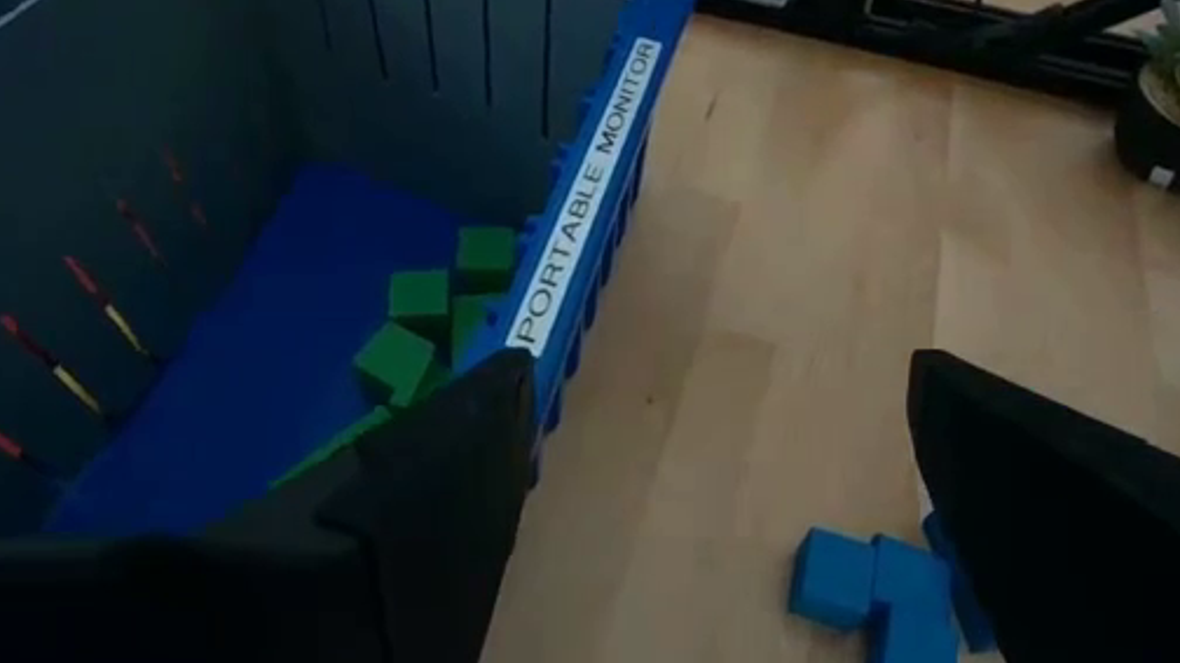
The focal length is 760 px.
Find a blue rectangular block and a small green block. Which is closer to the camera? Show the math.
Blue rectangular block: at (829, 577), depth ~ 32.4 cm
Small green block: at (417, 289), depth ~ 39.6 cm
Comparison: 32.4 < 39.6
Closer: blue rectangular block
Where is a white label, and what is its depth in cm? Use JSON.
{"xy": [579, 212], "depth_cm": 21.8}
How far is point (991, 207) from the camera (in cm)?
50.7
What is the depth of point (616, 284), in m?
0.45
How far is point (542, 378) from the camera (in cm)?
18.8
